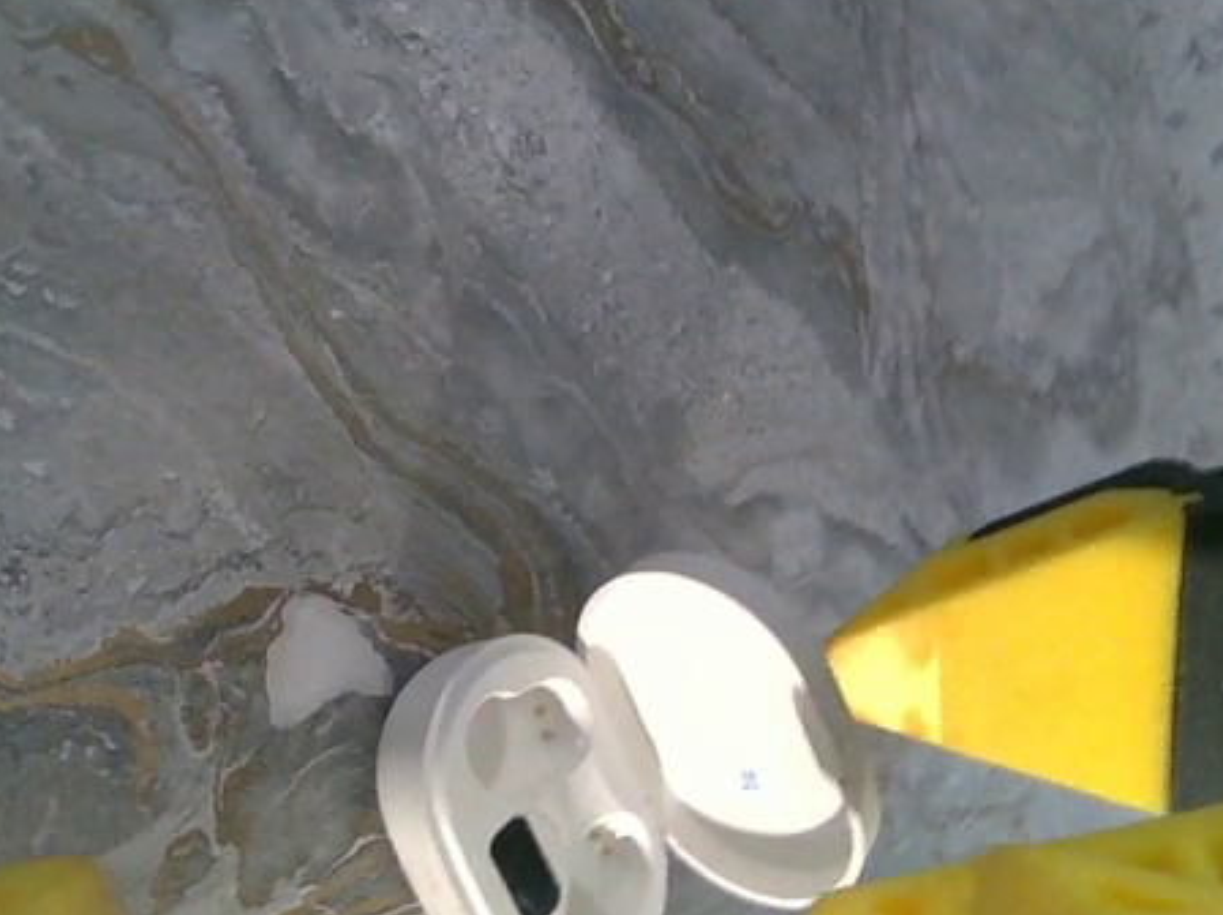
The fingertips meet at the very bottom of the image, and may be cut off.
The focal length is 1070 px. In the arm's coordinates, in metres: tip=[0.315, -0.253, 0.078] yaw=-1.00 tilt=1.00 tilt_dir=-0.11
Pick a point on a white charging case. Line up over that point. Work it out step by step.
White charging case: pixel (535, 848)
Spot straight below the gripper: (191, 875)
Offset right in the image: about 0.043 m
Offset up in the image: about 0.003 m
Image right, in the arm's axes = (cos(yaw), sin(yaw)) = (cos(-1.00), sin(-1.00)) = (0.540, -0.841)
Image up, in the arm's axes = (-sin(yaw), cos(yaw)) = (0.841, 0.540)
Move = offset right * image right + offset up * image up = 0.043 * (0.540, -0.841) + 0.003 * (0.841, 0.540) = (0.026, -0.035) m
Goal = tip + move = (0.315, -0.253) + (0.026, -0.035) = (0.341, -0.288) m
Distance to move = sqrt(0.026^2 + (-0.035)^2) = 0.044 m
Lined up before moving (within 0.02 m)? 0.044 >= 0.02, so no
